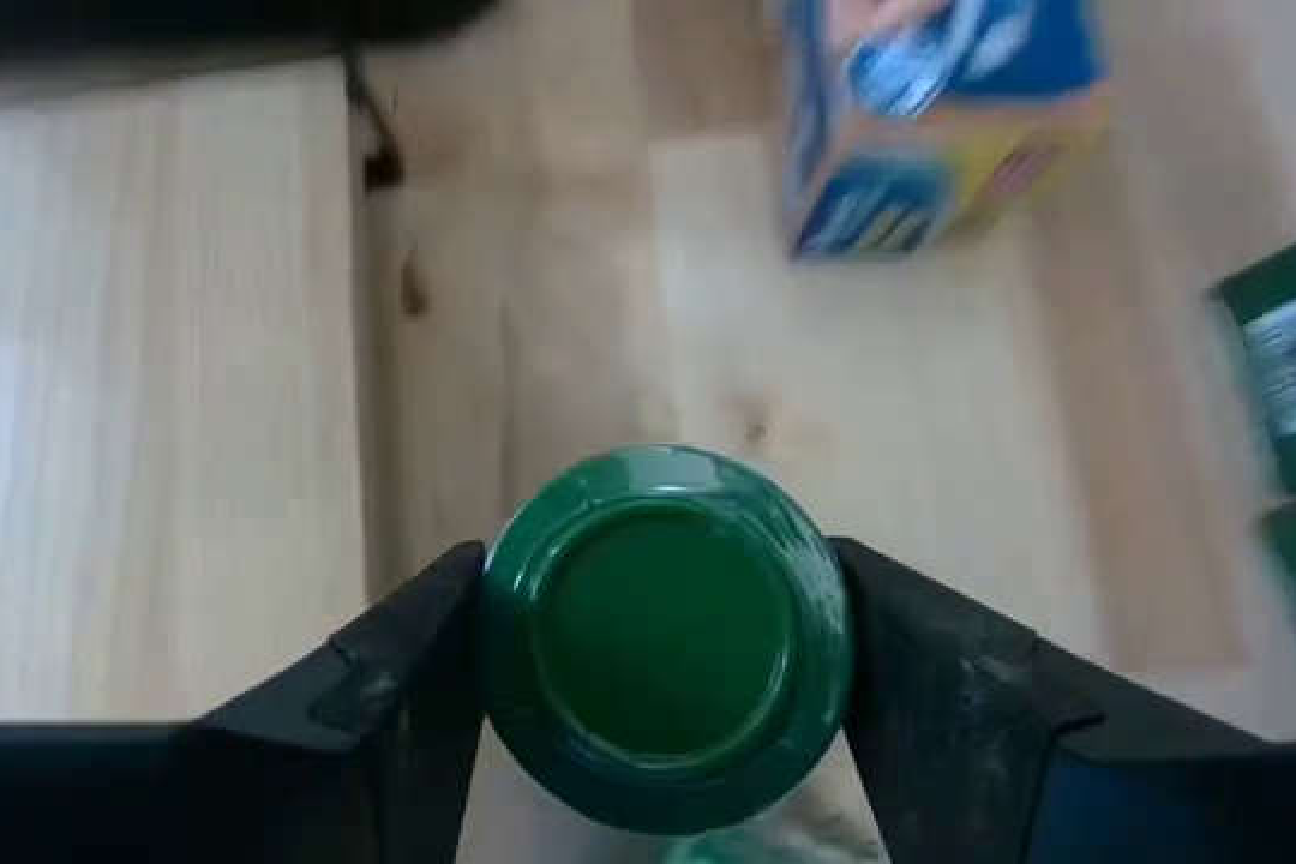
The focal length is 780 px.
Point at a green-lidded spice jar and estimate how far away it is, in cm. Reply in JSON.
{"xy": [1278, 296], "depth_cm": 18.5}
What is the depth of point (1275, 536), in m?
0.19
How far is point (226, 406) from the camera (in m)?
0.17
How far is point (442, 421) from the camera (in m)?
0.21
